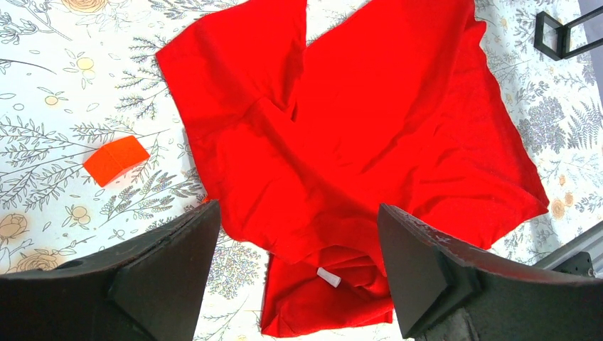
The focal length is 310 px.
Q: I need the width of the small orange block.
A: approximately 2.9 centimeters
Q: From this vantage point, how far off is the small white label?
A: approximately 32.4 centimeters
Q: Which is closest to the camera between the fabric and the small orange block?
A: the small orange block
